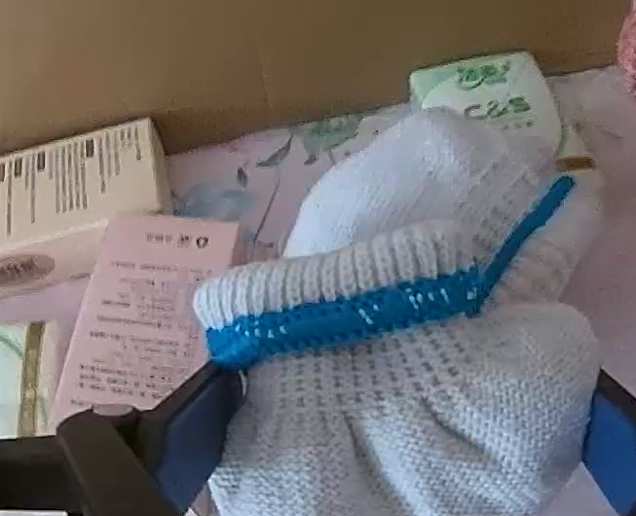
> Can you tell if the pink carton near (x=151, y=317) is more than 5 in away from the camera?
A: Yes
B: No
A
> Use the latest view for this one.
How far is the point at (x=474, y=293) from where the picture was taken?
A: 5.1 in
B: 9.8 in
A
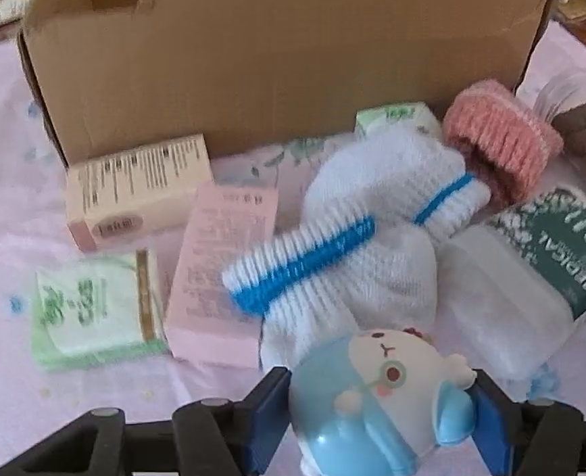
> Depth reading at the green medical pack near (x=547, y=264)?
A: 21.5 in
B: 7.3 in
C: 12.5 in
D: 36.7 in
B
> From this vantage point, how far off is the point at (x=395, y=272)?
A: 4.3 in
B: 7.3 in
B
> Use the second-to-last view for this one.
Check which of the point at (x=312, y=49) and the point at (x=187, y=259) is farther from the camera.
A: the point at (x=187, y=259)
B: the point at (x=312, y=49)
B
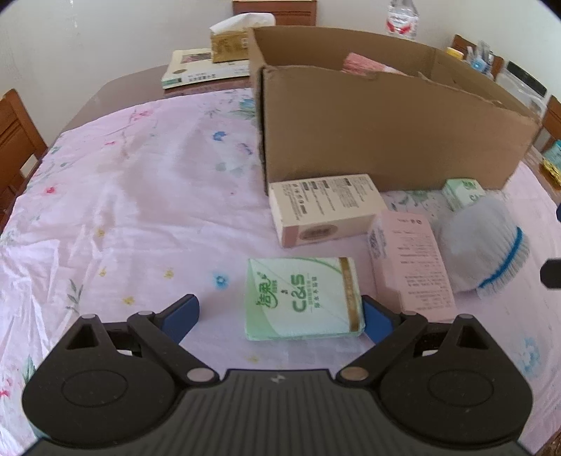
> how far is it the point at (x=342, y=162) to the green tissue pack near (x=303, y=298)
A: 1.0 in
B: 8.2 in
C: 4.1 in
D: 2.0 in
C
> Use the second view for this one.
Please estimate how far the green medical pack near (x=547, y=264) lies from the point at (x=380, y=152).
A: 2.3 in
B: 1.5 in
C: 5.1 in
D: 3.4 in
D
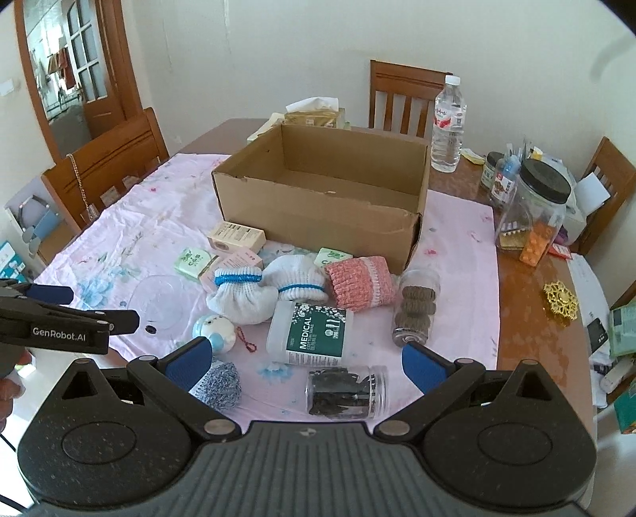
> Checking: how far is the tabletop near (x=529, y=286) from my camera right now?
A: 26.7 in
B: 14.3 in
B
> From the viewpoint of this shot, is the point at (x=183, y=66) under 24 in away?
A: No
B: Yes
A
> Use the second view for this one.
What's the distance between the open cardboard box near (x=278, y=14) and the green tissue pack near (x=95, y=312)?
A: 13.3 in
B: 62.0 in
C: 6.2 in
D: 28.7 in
C
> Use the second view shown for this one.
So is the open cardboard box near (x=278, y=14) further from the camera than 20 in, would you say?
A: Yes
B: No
B
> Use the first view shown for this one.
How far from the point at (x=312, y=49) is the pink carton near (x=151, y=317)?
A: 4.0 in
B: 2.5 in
A
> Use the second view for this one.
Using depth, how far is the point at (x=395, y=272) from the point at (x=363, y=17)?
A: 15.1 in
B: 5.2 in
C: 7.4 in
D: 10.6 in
B
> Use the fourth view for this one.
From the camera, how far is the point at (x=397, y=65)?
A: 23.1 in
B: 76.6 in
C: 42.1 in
C
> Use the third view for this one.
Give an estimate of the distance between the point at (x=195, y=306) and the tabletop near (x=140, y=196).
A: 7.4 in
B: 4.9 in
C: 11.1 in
B
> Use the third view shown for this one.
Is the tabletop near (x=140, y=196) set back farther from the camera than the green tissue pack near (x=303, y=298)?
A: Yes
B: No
A
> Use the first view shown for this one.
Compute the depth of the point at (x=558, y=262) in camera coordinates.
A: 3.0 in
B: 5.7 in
B
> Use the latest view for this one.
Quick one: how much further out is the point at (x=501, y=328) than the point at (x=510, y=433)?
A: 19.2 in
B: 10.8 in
B
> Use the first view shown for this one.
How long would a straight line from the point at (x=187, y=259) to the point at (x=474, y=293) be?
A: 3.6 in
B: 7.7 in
A
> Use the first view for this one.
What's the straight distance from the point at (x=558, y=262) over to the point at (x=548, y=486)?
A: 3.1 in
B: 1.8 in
B
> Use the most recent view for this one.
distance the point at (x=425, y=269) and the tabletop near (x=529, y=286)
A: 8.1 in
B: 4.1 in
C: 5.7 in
A
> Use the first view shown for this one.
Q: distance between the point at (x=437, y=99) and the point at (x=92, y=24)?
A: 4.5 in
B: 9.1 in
A
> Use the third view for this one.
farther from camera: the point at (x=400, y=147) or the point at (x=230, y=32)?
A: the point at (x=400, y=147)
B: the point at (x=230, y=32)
B
